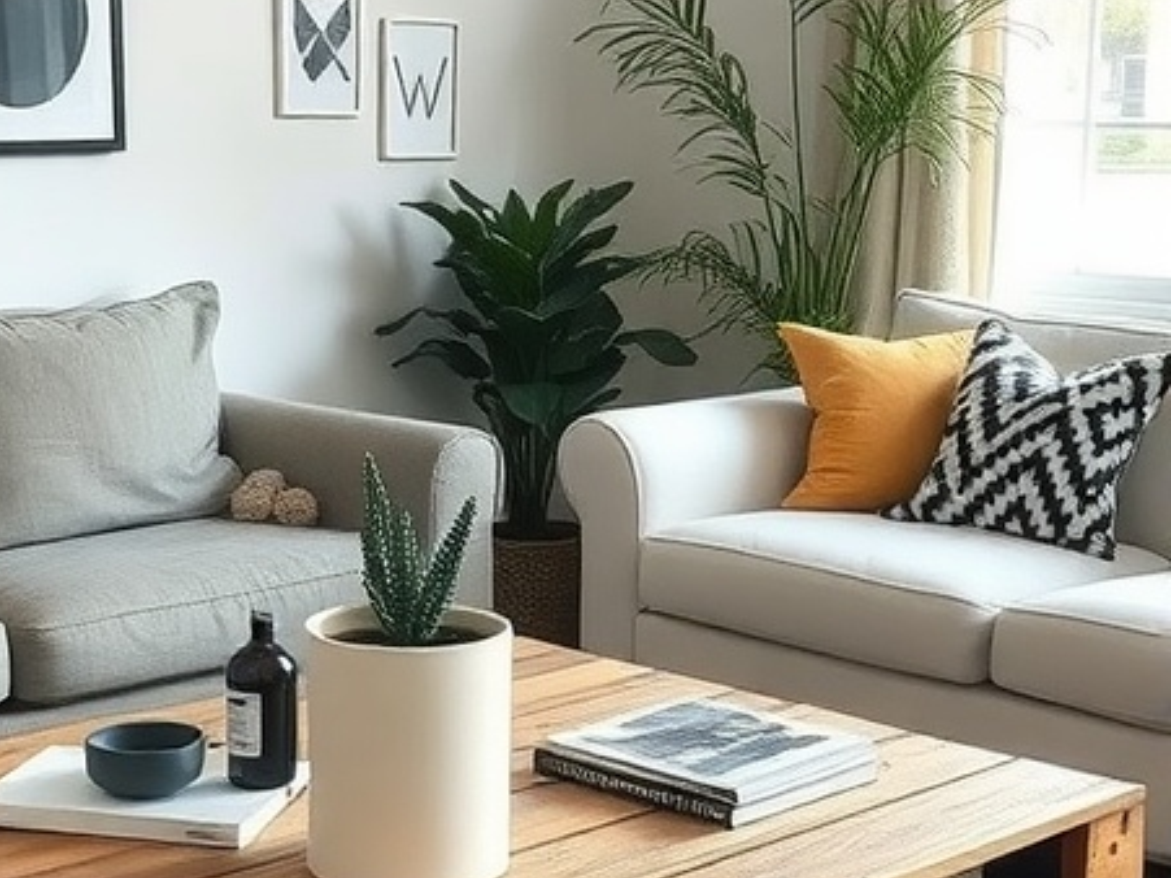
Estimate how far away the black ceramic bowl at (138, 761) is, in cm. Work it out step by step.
Edges: (84, 760), (205, 760)
True size ≈ 12.3 cm
Apparent size = 205 − 84 = 121 px
Focal length ≈ 2180 px
Distance from the camera = focal length × true size ÷ apparent size = 2180 × 12.3 ÷ 121 = 221.6 cm
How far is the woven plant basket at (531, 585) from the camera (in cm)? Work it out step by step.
Edges: (560, 524), (560, 646)
True size ≈ 25.7 cm
Apparent size = 646 − 524 = 122 px
Distance from the camera = focal length × true size ÷ apparent size = 2180 × 25.7 ÷ 122 = 459.2 cm
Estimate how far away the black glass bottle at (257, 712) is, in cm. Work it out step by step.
Edges: (262, 612), (261, 791)
True size ≈ 18.5 cm
Apparent size = √((262 − 261)² + (791 − 612)²) = 179 px
Distance from the camera = focal length × true size ÷ apparent size = 2180 × 18.5 ÷ 179 = 225.3 cm
